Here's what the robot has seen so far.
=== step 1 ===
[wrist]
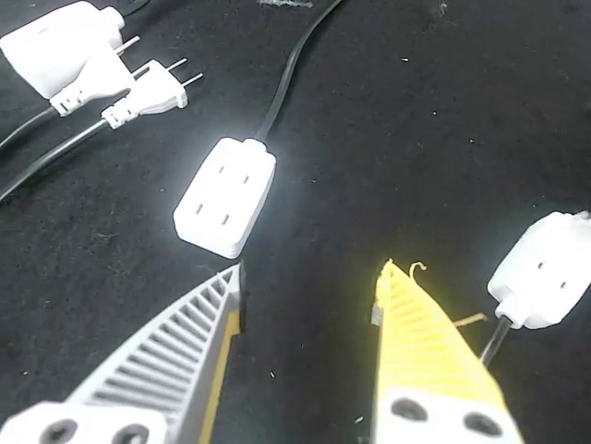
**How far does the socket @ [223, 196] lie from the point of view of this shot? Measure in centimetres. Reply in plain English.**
Somewhere near 17.6 cm.

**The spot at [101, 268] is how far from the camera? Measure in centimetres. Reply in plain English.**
17.9 cm, roughly.

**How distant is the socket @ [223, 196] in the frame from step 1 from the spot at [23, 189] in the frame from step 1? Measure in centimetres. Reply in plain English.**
They're about 9.3 cm apart.

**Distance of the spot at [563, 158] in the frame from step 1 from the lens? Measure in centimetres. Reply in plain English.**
Approximately 23.2 cm.

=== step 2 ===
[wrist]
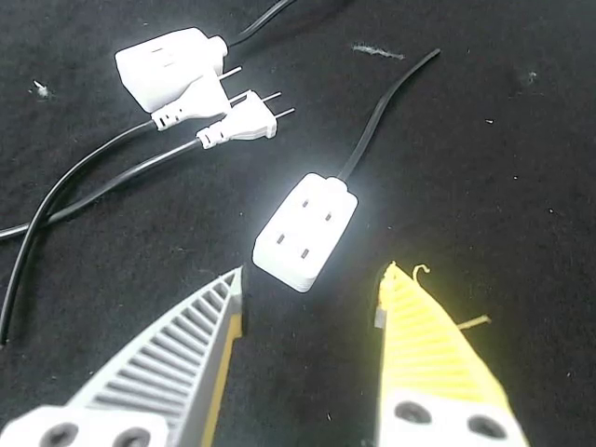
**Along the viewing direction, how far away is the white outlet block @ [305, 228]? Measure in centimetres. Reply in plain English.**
Looks like 18.0 cm.

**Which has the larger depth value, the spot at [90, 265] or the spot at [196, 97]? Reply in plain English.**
The spot at [196, 97].

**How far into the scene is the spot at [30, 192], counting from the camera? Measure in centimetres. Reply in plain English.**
About 19.6 cm from the camera.

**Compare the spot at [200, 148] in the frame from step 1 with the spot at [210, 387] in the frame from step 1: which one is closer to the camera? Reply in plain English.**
It looks like the spot at [210, 387] in the frame from step 1 is nearer.

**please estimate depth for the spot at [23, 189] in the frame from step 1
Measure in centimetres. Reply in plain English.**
Maybe 19.0 cm.

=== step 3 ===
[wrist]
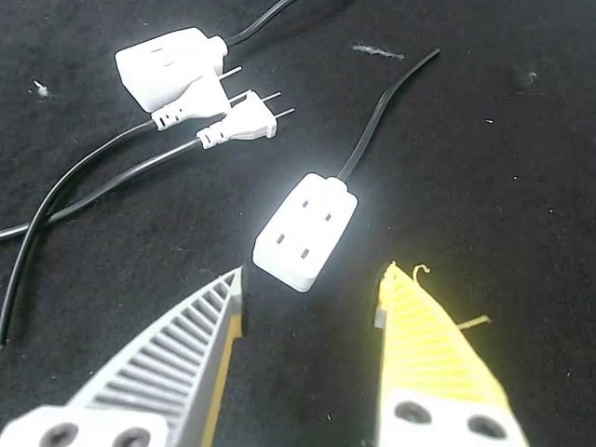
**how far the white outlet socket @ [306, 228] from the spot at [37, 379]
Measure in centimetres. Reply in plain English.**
Looks like 12.0 cm.

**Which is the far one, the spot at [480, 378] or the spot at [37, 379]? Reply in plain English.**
the spot at [37, 379]

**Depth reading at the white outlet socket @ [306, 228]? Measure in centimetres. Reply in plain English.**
Its depth is about 18.0 cm.

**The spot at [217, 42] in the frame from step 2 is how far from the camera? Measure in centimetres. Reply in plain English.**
Maybe 23.0 cm.

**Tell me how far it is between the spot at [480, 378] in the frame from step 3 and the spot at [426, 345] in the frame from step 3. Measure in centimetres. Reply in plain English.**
approx 1.3 cm

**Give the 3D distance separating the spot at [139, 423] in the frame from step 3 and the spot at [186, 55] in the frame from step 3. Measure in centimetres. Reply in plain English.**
Just about 18.5 cm.

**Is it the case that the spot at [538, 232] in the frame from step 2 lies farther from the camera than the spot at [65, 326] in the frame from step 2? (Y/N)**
Y.

